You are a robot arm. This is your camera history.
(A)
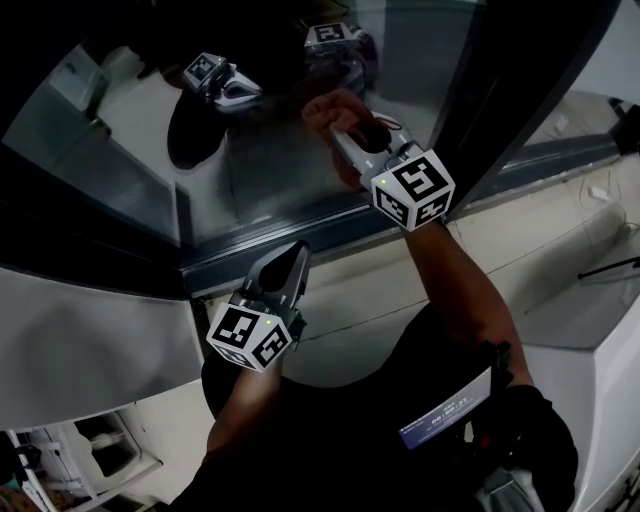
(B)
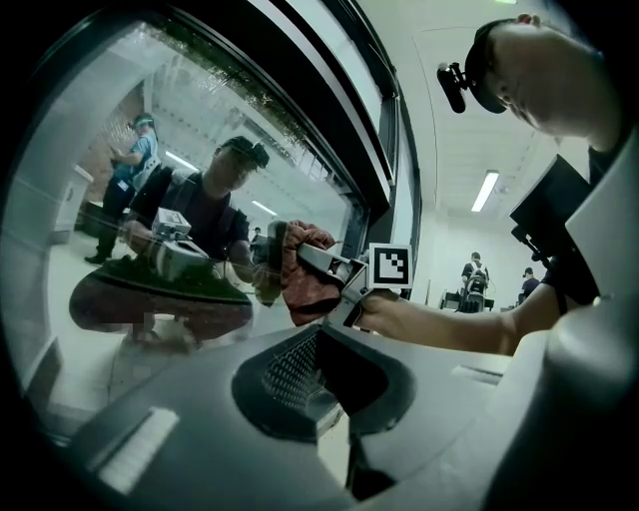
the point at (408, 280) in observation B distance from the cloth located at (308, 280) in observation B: 148 millimetres.
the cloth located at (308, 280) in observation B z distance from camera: 233 millimetres.
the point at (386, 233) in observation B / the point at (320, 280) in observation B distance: 423 millimetres.
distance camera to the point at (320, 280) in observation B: 226 millimetres.
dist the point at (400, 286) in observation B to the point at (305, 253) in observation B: 150 millimetres.
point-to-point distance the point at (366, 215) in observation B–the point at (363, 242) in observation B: 109 millimetres.
